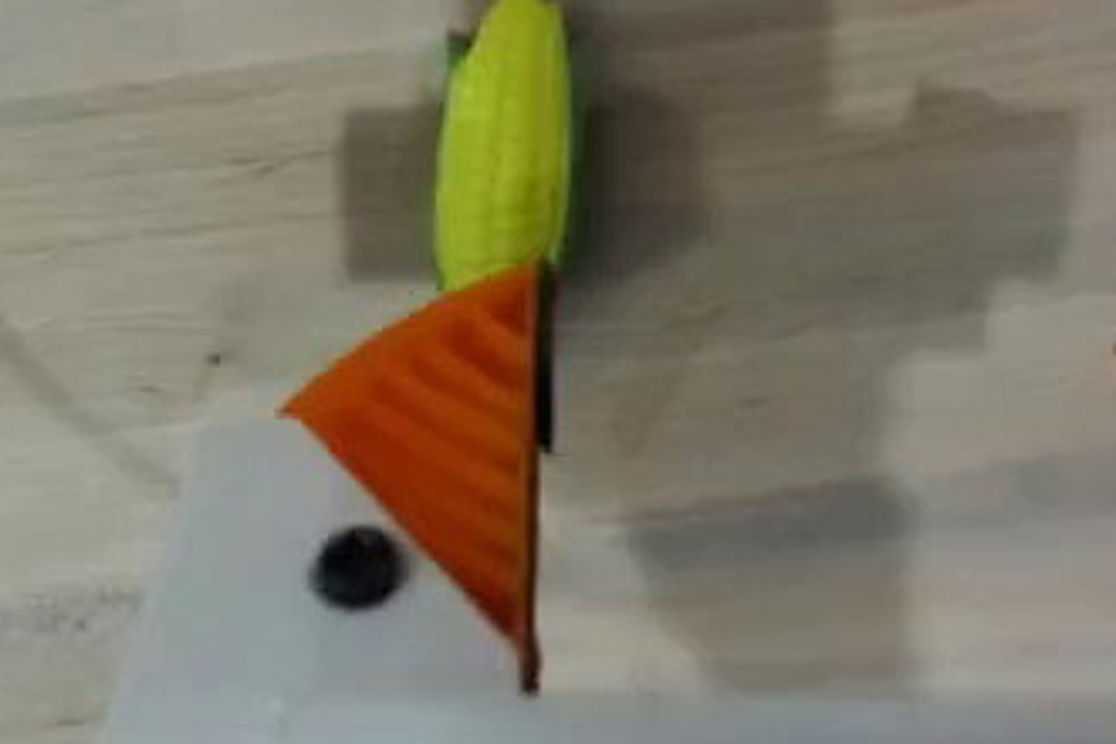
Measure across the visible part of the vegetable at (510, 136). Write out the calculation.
Real span ~ 3.3 cm
Endpoints: (437, 136), (576, 136)
Apparent span = 576 - 437 = 139 px
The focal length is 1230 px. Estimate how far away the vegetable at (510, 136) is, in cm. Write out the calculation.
Depth = focal length * real span / apparent span = 1230 * 3.3 / 139 = 29.2 cm
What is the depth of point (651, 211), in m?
0.321
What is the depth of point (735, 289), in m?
0.327
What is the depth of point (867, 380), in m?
0.335
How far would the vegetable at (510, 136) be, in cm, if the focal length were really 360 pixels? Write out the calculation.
Depth = focal length * real span / apparent span = 360 * 3.3 / 139 = 8.5 cm
